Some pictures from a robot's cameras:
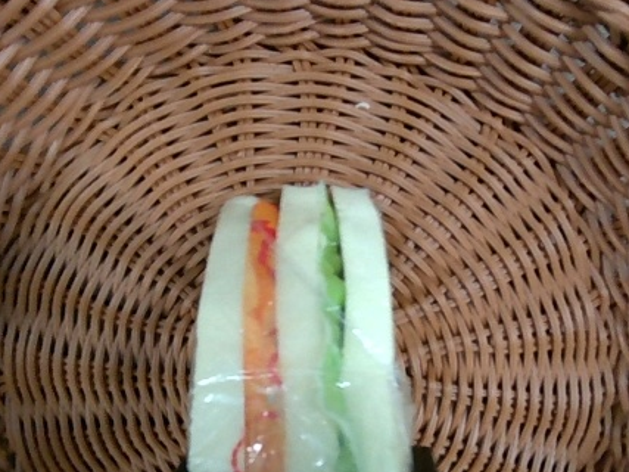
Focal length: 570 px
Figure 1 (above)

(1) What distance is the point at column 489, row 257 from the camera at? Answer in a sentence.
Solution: From the look of it, the point at column 489, row 257 is 19cm from the camera.
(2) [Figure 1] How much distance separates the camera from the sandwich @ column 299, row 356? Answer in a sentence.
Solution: From the lens, the sandwich @ column 299, row 356 is about 14cm away.
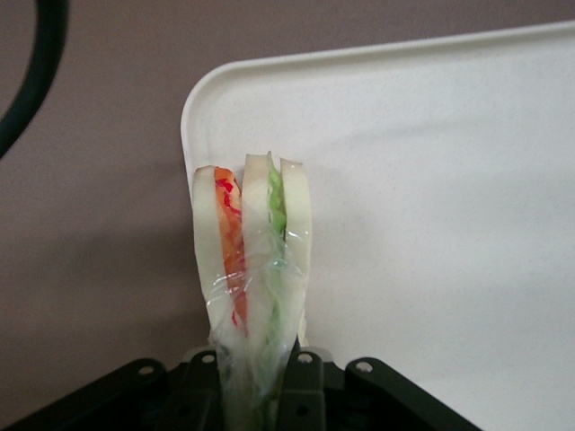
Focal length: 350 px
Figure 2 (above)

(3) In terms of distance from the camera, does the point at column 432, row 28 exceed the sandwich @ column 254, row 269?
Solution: Yes.
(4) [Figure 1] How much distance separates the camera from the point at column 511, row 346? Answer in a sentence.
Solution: The point at column 511, row 346 appears at a camera distance of 19cm.
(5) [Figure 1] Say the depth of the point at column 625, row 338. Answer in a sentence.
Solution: The point at column 625, row 338 has a depth from the camera of 18cm.
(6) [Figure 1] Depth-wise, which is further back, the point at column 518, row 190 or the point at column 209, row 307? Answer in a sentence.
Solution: As for the point at column 518, row 190 and the point at column 209, row 307, the farther away is the point at column 518, row 190.
